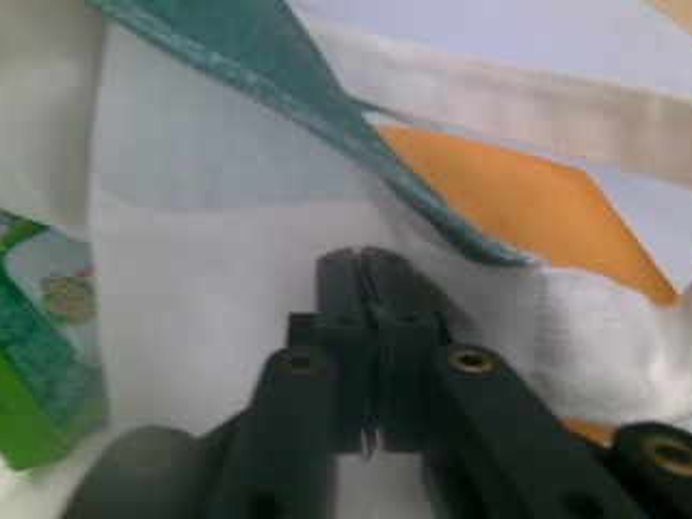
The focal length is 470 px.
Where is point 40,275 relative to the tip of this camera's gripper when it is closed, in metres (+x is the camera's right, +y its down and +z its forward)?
(-0.089, -0.002, 0.016)

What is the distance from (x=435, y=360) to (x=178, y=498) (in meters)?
0.040

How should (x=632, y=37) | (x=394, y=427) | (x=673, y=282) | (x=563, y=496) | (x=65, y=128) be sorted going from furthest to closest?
(x=632, y=37) > (x=673, y=282) > (x=65, y=128) > (x=394, y=427) > (x=563, y=496)

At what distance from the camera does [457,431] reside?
63mm

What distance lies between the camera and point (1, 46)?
0.300 feet

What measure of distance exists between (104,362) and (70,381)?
0.016 metres

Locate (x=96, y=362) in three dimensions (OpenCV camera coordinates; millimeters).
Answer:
(-66, 27, 119)

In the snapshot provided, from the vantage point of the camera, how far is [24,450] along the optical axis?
0.118 meters

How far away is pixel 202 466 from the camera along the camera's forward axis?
0.054 m

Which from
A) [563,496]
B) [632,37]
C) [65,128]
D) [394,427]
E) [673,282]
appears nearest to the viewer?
[563,496]

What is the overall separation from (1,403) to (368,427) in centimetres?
10.6

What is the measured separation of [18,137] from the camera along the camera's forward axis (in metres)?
0.103

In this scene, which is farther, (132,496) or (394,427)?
(394,427)

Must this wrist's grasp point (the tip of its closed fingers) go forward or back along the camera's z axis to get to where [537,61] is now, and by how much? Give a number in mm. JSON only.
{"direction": "forward", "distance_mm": 103}

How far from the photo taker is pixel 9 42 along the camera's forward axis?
0.305ft

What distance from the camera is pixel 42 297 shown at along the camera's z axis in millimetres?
127

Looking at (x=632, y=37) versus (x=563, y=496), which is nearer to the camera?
(x=563, y=496)

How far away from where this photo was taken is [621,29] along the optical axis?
0.228m

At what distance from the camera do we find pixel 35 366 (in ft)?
0.405

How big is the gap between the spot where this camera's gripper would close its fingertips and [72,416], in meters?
0.083

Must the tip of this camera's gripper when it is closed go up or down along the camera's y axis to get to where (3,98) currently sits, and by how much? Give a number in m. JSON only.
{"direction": "up", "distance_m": 0.042}

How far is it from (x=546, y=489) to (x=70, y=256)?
0.396 ft

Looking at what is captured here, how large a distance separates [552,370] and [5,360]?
0.139 meters

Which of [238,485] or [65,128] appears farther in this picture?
[65,128]

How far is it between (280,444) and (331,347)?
2.5 cm

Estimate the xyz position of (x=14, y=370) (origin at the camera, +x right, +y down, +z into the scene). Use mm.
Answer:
(-92, 31, 124)

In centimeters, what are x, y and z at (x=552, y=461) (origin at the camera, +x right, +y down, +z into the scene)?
(2.2, 2.2, 5.2)
